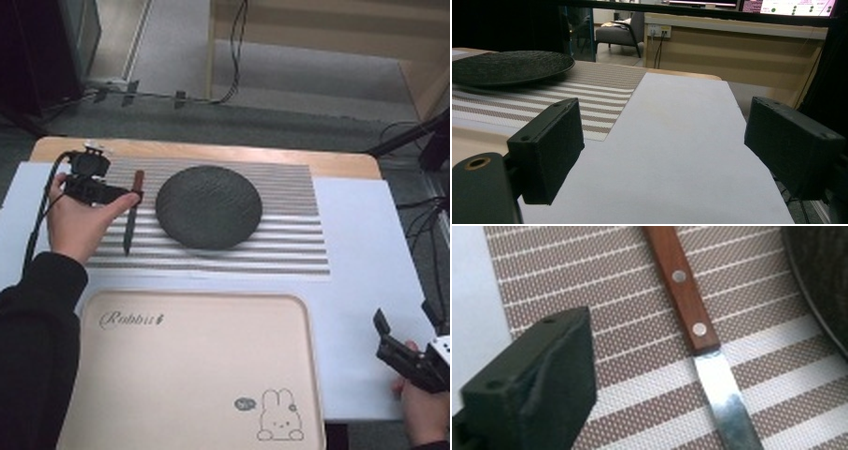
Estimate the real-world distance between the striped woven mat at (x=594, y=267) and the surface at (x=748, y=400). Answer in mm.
95 millimetres.
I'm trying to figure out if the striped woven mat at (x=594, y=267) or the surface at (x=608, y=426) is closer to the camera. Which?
The surface at (x=608, y=426).
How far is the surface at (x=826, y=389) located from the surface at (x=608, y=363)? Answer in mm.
98 millimetres.
